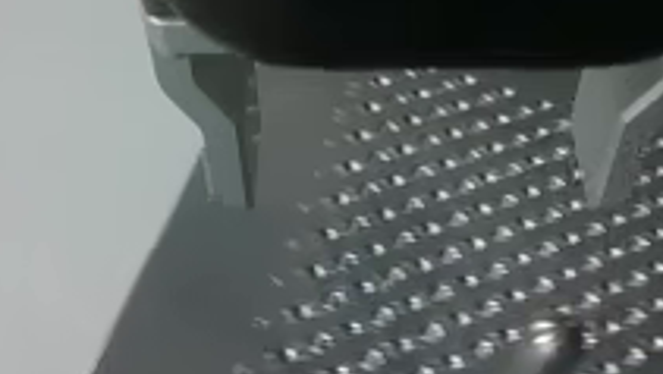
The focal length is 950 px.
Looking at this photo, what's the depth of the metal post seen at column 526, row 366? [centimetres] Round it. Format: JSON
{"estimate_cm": 19}

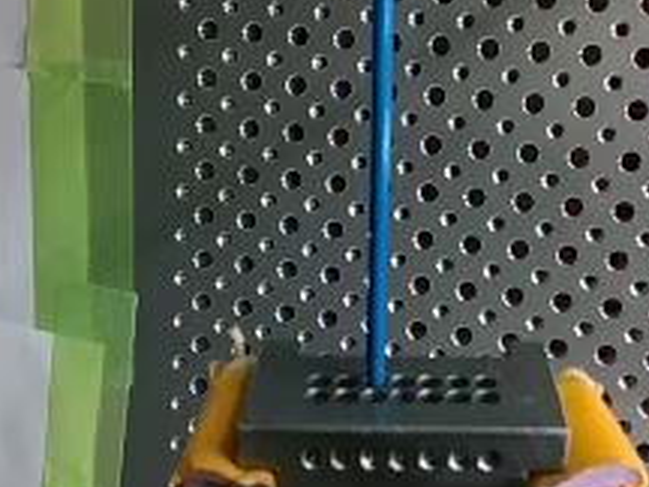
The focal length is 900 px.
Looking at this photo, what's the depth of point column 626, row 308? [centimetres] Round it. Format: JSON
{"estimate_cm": 36}

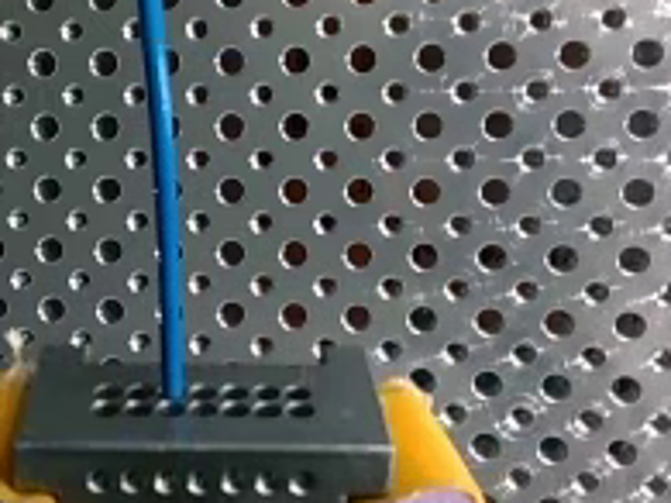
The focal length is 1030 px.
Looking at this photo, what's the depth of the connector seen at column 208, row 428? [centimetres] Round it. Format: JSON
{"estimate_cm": 11}

